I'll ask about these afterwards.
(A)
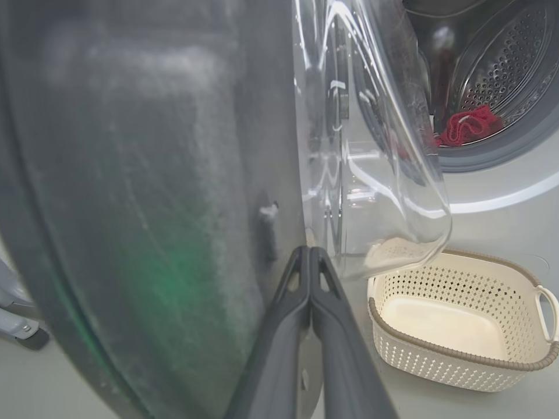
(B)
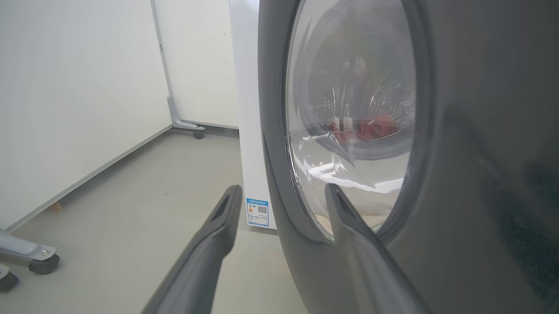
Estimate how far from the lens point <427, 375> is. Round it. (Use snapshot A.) 0.45m
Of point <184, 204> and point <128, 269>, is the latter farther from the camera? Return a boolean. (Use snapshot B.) false
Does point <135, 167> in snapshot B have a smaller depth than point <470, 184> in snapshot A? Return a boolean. false
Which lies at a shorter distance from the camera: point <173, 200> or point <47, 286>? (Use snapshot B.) point <47, 286>
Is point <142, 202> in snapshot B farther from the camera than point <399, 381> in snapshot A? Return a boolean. true
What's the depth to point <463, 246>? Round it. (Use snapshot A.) 0.53m
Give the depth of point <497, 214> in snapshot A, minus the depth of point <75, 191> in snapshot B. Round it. -0.19m
